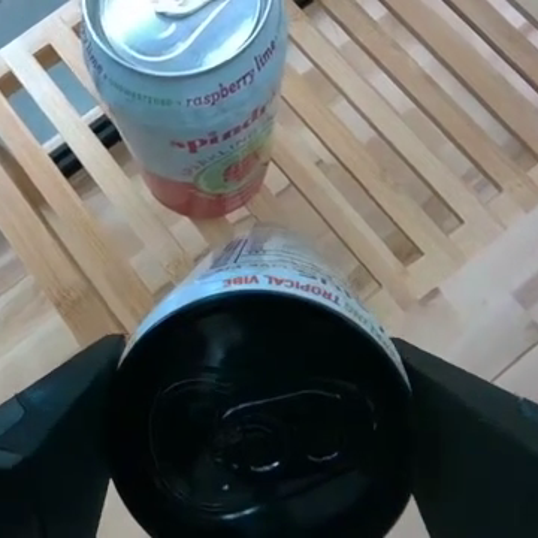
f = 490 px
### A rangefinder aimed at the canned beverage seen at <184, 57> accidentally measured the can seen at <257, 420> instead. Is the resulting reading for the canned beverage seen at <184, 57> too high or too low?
too low

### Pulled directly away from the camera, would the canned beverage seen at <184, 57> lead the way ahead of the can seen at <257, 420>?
yes

